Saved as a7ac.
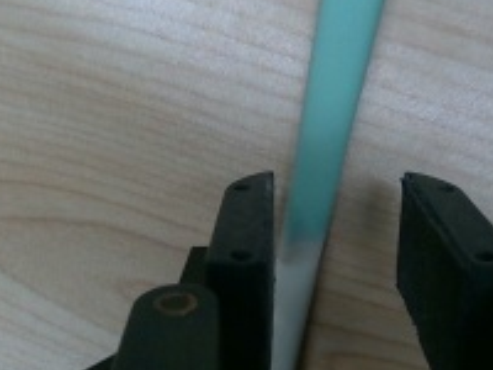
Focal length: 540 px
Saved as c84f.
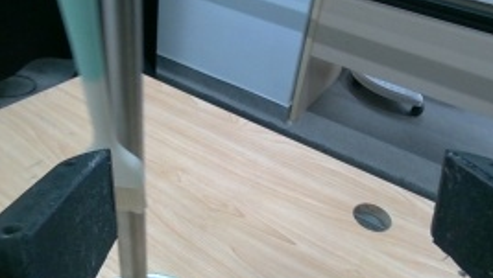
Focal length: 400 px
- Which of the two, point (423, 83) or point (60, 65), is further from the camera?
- Between point (423, 83) and point (60, 65), the one lying at greater depth is point (60, 65).
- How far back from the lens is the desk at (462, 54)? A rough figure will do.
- Along the camera's viewing axis, the desk at (462, 54) is 1322 millimetres out.
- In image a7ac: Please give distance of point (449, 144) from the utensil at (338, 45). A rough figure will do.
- Taking depth into account, point (449, 144) and the utensil at (338, 45) are 33 millimetres apart.
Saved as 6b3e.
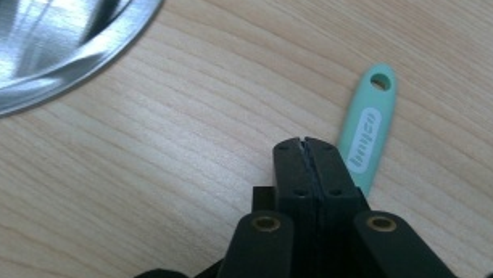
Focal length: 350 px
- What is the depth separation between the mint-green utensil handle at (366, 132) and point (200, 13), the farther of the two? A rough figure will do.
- Seen from the camera, point (200, 13) lies further off than the mint-green utensil handle at (366, 132) by about 21 millimetres.
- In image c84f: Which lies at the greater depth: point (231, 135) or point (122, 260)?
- Between point (231, 135) and point (122, 260), the more distant from the lens is point (231, 135).
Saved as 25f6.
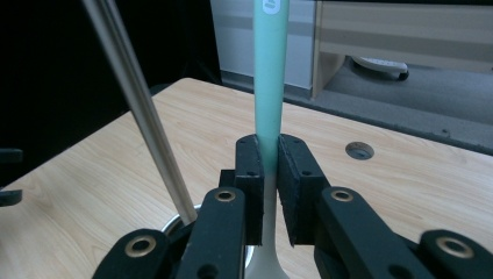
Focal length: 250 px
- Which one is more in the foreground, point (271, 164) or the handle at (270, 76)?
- Weighing point (271, 164) against the handle at (270, 76) for camera distance, the nearer is the handle at (270, 76).
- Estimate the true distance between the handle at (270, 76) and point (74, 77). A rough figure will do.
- Taking depth into account, the handle at (270, 76) and point (74, 77) are 1645 millimetres apart.
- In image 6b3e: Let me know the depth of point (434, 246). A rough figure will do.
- Seen from the camera, point (434, 246) lies at a depth of 110 millimetres.
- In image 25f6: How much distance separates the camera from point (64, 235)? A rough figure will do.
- The camera is separated from point (64, 235) by 397 millimetres.
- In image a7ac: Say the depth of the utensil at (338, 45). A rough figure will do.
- The depth at the utensil at (338, 45) is 114 millimetres.
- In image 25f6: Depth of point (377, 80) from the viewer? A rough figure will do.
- From the lens, point (377, 80) is about 1751 millimetres away.
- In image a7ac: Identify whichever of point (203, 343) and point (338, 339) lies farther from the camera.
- Checking point (203, 343) against point (338, 339), the farther from the camera turns out to be point (338, 339).
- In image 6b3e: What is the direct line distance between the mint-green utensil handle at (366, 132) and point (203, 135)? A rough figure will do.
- The distance of the mint-green utensil handle at (366, 132) from point (203, 135) is about 56 millimetres.
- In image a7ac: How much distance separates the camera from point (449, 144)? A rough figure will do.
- Measured from the camera, point (449, 144) is 117 millimetres away.
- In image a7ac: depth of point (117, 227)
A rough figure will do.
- The depth of point (117, 227) is 128 millimetres.
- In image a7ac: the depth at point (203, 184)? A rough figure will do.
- The depth at point (203, 184) is 124 millimetres.
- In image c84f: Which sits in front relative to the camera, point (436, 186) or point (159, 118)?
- In the depth comparison of point (436, 186) and point (159, 118), the closer one is point (159, 118).
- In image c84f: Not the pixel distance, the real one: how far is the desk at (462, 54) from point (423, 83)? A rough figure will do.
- Straight-line distance, the desk at (462, 54) to point (423, 83): 157 millimetres.
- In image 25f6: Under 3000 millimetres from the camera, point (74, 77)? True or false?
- true
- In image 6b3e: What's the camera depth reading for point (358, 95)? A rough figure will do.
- The range from the camera to point (358, 95) is 125 millimetres.
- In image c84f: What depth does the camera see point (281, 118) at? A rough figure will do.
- Point (281, 118) sits 1764 millimetres from the camera.
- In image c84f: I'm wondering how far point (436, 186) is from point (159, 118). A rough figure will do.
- From point (159, 118) to point (436, 186) it is 1253 millimetres.
